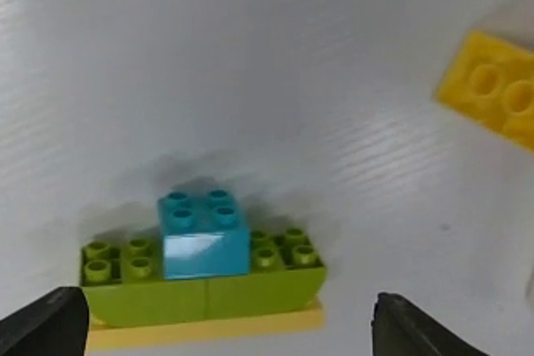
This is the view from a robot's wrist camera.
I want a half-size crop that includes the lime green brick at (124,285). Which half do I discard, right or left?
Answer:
right
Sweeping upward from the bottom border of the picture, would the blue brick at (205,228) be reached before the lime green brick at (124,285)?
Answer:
no
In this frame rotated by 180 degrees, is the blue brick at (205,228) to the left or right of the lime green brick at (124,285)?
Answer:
left
